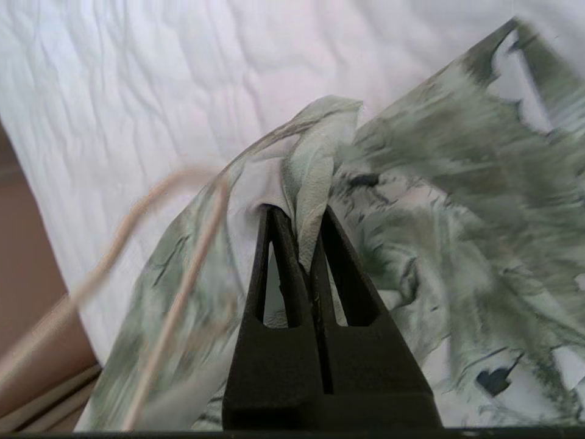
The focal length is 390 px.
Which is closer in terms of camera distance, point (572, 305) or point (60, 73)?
point (572, 305)

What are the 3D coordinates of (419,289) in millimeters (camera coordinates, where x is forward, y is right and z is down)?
(211, 66, 37)

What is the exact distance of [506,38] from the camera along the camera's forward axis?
0.567 feet

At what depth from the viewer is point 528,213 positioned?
7.47 inches

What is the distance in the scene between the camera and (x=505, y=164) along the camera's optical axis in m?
0.192

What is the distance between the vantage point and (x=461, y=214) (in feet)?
0.662

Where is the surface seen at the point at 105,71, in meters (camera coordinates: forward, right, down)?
(0.390, -0.191, -0.152)

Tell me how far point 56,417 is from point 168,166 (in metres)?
1.241

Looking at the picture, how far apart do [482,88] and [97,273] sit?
59.8 centimetres

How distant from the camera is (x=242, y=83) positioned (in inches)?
10.73

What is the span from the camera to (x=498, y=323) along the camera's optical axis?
0.203 meters

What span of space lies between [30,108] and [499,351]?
25.20 inches

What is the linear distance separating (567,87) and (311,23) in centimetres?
12.9

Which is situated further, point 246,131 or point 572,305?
point 246,131

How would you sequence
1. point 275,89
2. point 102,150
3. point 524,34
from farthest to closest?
point 102,150, point 275,89, point 524,34

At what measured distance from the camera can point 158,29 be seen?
12.16 inches

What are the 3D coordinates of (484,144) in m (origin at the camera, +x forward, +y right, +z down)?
(0.193, 0.091, -0.036)

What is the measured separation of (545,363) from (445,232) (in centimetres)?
7.7

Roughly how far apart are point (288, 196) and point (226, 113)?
185 mm

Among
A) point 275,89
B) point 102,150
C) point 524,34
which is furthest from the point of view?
point 102,150

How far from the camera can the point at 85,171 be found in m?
0.507

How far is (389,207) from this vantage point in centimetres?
21.0

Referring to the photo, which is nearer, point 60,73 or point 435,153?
point 435,153
